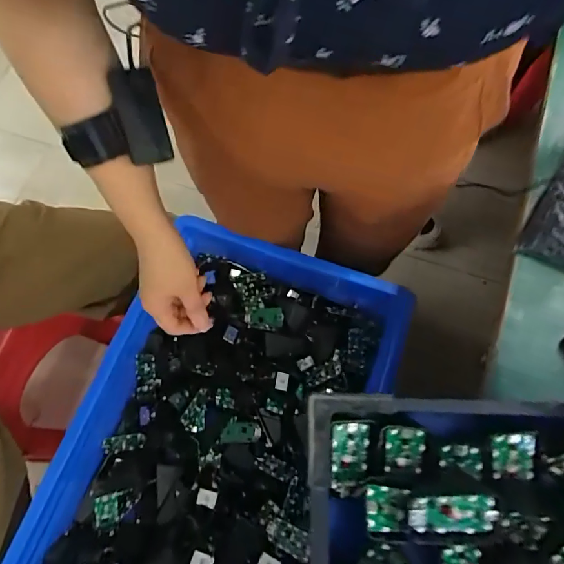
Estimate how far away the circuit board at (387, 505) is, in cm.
33.7
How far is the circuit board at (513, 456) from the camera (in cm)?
35.7
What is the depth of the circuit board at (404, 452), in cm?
36.4
